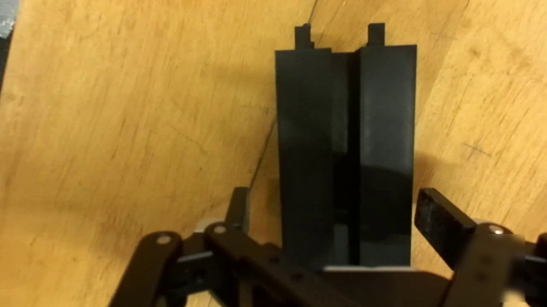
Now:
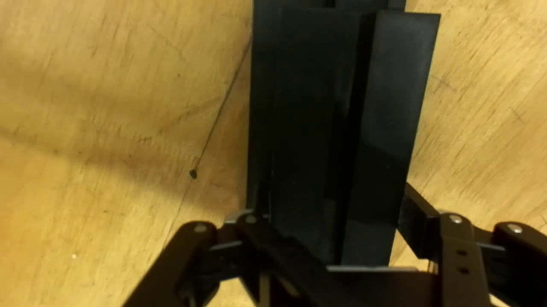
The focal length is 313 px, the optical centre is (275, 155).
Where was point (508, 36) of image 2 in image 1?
[535, 97]
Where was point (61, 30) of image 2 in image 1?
[80, 137]
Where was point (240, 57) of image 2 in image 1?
[263, 145]
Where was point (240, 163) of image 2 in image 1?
hidden
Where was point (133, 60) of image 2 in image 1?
[154, 159]
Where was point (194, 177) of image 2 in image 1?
hidden
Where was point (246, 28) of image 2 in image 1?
[267, 116]
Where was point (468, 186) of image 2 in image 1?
hidden
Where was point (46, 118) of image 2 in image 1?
[65, 226]
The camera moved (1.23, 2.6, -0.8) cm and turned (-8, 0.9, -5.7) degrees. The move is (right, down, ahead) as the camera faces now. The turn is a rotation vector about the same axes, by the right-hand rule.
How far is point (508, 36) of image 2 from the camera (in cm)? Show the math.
Match in image 1: (535, 97)
Lens distortion: small
With the camera's turn undone = (535, 97) rotated by (8, -0.9, 5.7) degrees = (541, 78)
Shift in y = 78 - 36 = 42 px
Pixels from centre = 78 - 155 = -77 px
Depth = (focal length * move down - pixels from centre * move ahead) / shift = (313 * 2.6 - (-77) * (-0.8)) / 42 = (813.8 - 61.6) / 42 = 752.2 / 42 = 17.9 cm
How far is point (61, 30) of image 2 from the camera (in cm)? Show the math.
Match in image 1: (80, 137)
Lens distortion: small
With the camera's turn undone = (80, 137) rotated by (8, -0.9, 5.7) degrees = (74, 72)
Shift in y = 72 - 30 = 42 px
Pixels from centre = 72 - 155 = -83 px
Depth = (focal length * move down - pixels from centre * move ahead) / shift = (313 * 2.6 - (-83) * (-0.8)) / 42 = (813.8 - 66.4) / 42 = 747.4 / 42 = 17.8 cm
